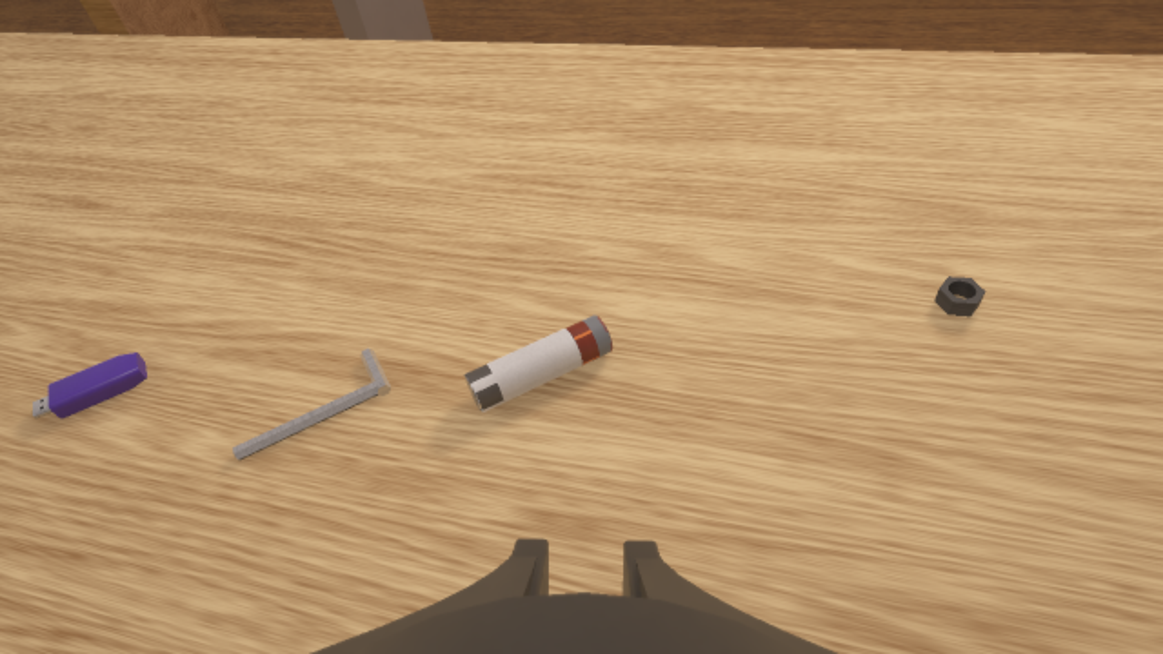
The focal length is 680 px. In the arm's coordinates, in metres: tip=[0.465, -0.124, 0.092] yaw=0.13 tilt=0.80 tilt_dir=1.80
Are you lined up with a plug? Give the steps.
Plug: pixel (91, 386)
Going straight down, the gripper lands at: (600, 641)
Offset right in the picture ≈ -0.183 m
Offset up in the picture ≈ 0.087 m
Picture right, in the arm's axes = (cos(yaw), sin(yaw)) = (cos(0.13), sin(0.13)) = (0.992, 0.130)
Picture up, in the arm's axes = (-sin(yaw), cos(yaw)) = (-0.130, 0.992)
Move = offset right · picture right + offset up · picture up = -0.183 · (0.992, 0.130) + 0.087 · (-0.130, 0.992) = (-0.193, 0.063) m
Target = tip + move = (0.465, -0.124) + (-0.193, 0.063) = (0.272, -0.061) m
Length of the move = √((-0.193)² + 0.063²) = 0.203 m
Lined up (within 0.02 m)? 0.203 ≥ 0.02, so no
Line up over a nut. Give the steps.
Nut: pixel (960, 289)
Going straight down, the gripper lands at: (600, 641)
Offset right in the picture ≈ 0.128 m
Offset up in the picture ≈ 0.116 m
Picture right, in the arm's axes = (cos(yaw), sin(yaw)) = (cos(0.13), sin(0.13)) = (0.992, 0.130)
Picture up, in the arm's axes = (-sin(yaw), cos(yaw)) = (-0.130, 0.992)
Move = offset right · picture right + offset up · picture up = 0.128 · (0.992, 0.130) + 0.116 · (-0.130, 0.992) = (0.112, 0.132) m
Target = tip + move = (0.465, -0.124) + (0.112, 0.132) = (0.577, 0.008) m
Length of the move = √(0.112² + 0.132²) = 0.173 m
Lined up to begin with (within 0.02 m)? 0.173 ≥ 0.02, so no
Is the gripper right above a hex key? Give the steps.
Hex key: pixel (322, 411)
Going straight down, the gripper lands at: (600, 641)
Offset right in the picture ≈ -0.094 m
Offset up in the picture ≈ 0.075 m
Picture right, in the arm's axes = (cos(yaw), sin(yaw)) = (cos(0.13), sin(0.13)) = (0.992, 0.130)
Picture up, in the arm's axes = (-sin(yaw), cos(yaw)) = (-0.130, 0.992)
Move = offset right · picture right + offset up · picture up = -0.094 · (0.992, 0.130) + 0.075 · (-0.130, 0.992) = (-0.103, 0.062) m
Target = tip + move = (0.465, -0.124) + (-0.103, 0.062) = (0.362, -0.062) m
Length of the move = √((-0.103)² + 0.062²) = 0.120 m
Lined up (within 0.02 m)? 0.120 ≥ 0.02, so no
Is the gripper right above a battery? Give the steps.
Battery: pixel (538, 362)
Going straight down, the gripper lands at: (600, 641)
Offset right in the picture ≈ -0.019 m
Offset up in the picture ≈ 0.084 m
Picture right, in the arm's axes = (cos(yaw), sin(yaw)) = (cos(0.13), sin(0.13)) = (0.992, 0.130)
Picture up, in the arm's axes = (-sin(yaw), cos(yaw)) = (-0.130, 0.992)
Move = offset right · picture right + offset up · picture up = -0.019 · (0.992, 0.130) + 0.084 · (-0.130, 0.992) = (-0.030, 0.081) m
Target = tip + move = (0.465, -0.124) + (-0.030, 0.081) = (0.435, -0.043) m
Length of the move = √((-0.030)² + 0.081²) = 0.086 m
Lined up (within 0.02 m)? 0.086 ≥ 0.02, so no
